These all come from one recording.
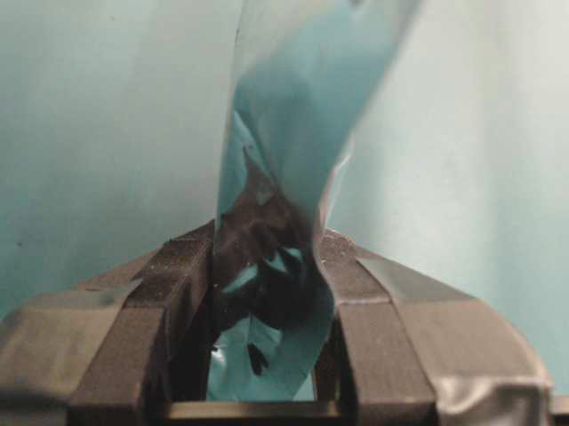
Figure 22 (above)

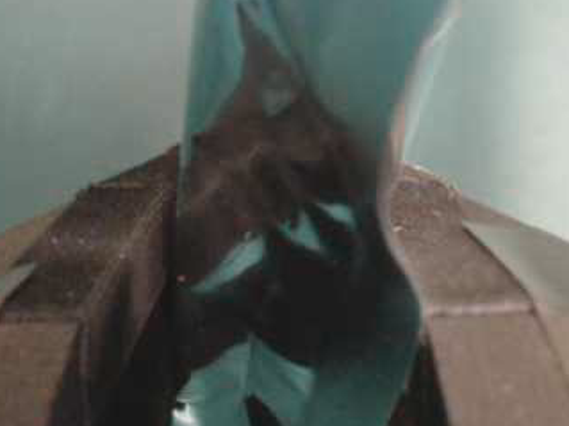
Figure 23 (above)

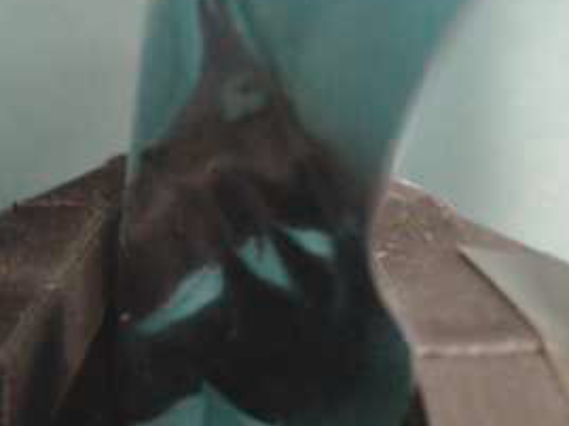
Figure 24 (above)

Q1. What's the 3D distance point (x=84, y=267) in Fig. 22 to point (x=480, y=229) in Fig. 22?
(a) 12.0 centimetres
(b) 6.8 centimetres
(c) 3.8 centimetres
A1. (a) 12.0 centimetres

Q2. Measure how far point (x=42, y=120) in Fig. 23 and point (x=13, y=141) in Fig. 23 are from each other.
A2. 0.5 centimetres

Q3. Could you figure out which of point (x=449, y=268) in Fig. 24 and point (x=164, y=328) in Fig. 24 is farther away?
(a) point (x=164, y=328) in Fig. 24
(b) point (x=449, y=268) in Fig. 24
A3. (a) point (x=164, y=328) in Fig. 24

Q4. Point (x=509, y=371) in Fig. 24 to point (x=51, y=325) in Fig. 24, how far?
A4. 3.4 centimetres

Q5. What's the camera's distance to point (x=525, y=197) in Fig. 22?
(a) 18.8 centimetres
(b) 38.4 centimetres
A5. (a) 18.8 centimetres

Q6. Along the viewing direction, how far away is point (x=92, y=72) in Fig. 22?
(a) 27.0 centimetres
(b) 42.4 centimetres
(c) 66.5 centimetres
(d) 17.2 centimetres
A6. (d) 17.2 centimetres

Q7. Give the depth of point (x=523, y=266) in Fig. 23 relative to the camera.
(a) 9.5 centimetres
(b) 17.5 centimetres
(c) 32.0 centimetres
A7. (a) 9.5 centimetres

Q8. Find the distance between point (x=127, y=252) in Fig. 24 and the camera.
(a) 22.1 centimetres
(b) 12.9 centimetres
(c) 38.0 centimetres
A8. (b) 12.9 centimetres

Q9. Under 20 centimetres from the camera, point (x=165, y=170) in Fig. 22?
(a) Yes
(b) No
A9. (a) Yes

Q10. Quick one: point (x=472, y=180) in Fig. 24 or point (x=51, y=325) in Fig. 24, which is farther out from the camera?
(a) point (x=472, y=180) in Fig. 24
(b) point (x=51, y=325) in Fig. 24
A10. (a) point (x=472, y=180) in Fig. 24

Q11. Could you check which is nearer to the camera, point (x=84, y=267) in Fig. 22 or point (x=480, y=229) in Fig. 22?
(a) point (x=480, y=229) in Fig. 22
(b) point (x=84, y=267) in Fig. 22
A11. (b) point (x=84, y=267) in Fig. 22

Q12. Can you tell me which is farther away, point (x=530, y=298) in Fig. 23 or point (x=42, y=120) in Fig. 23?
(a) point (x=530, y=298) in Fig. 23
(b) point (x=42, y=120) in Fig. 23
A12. (b) point (x=42, y=120) in Fig. 23

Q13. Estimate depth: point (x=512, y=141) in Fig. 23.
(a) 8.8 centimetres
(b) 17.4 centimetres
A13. (b) 17.4 centimetres

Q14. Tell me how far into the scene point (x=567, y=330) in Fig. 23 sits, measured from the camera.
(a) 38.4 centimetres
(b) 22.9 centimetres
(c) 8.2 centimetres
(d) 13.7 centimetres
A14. (c) 8.2 centimetres

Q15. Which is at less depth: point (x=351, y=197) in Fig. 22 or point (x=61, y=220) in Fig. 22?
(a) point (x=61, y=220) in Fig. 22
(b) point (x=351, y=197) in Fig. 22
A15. (a) point (x=61, y=220) in Fig. 22

